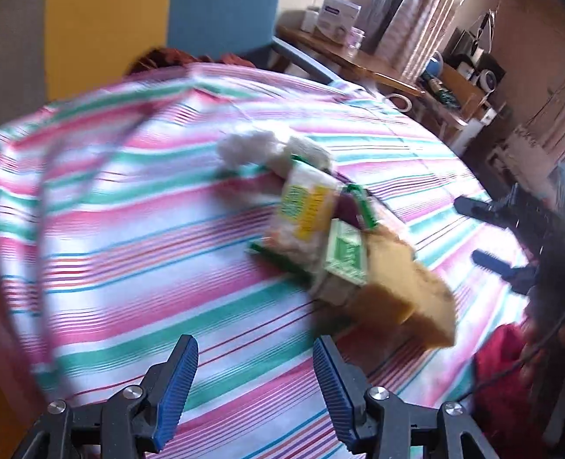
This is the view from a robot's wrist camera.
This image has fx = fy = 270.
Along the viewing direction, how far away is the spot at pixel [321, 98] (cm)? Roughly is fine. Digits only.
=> 54
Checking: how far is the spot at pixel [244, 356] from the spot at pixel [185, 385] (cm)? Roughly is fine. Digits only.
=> 9
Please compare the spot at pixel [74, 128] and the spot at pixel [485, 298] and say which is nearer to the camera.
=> spot at pixel [74, 128]
